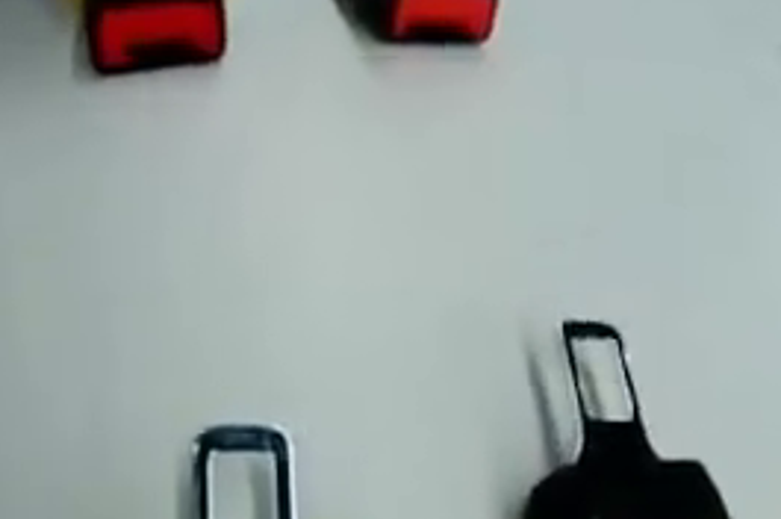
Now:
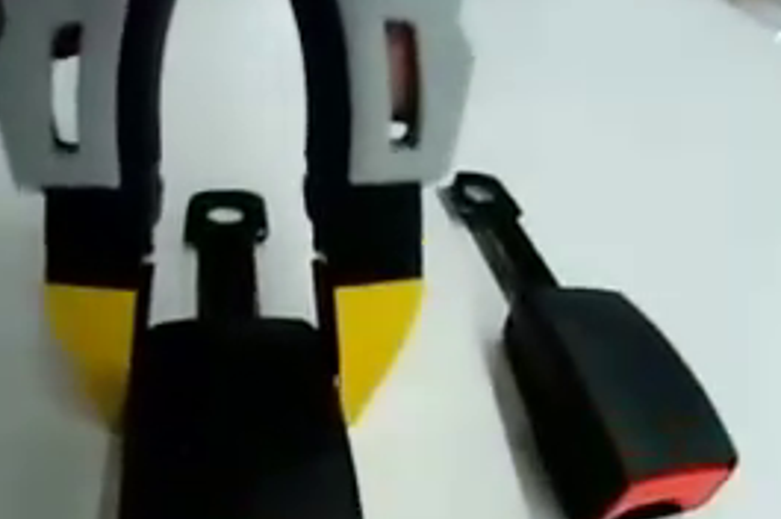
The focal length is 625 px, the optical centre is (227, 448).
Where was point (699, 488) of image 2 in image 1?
[472, 10]
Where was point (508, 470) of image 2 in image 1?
[342, 24]
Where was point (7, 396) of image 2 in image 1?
[13, 28]
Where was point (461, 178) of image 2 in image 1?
out of view
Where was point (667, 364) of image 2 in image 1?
out of view
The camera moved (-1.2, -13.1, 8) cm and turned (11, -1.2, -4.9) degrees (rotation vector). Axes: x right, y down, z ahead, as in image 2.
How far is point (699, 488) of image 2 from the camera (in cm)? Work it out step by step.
Same point in image 1: (472, 10)
Lens distortion: too large to triangulate
Estimated depth ≈ 12.8 cm
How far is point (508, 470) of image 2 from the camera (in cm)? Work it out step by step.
Same point in image 1: (342, 24)
Lens distortion: too large to triangulate
Estimated depth ≈ 15.7 cm
